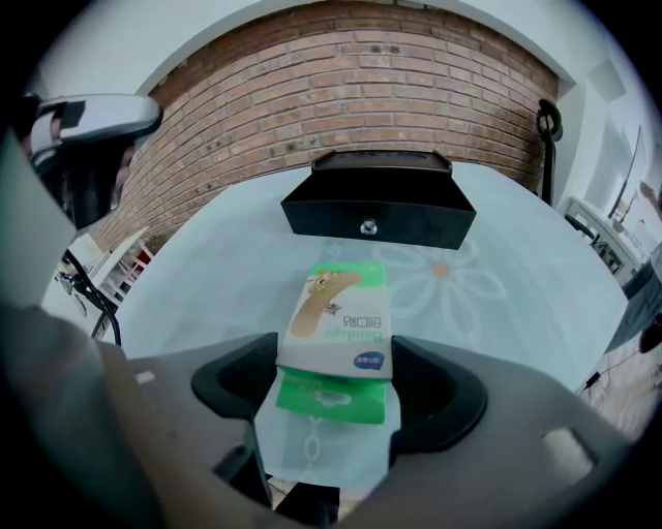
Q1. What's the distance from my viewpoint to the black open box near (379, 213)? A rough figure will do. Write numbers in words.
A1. One hundred sixty-nine millimetres

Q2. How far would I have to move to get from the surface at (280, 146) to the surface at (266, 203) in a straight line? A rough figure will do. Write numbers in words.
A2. Three hundred ninety-four millimetres

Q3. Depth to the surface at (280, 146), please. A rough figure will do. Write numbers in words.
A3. Five hundred fifty millimetres

